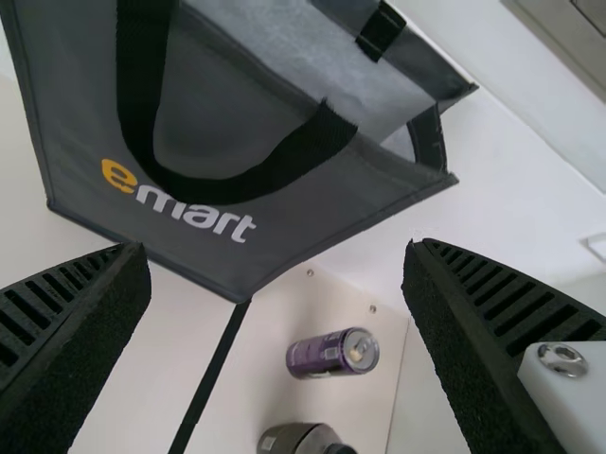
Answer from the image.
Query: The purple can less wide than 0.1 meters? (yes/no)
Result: yes
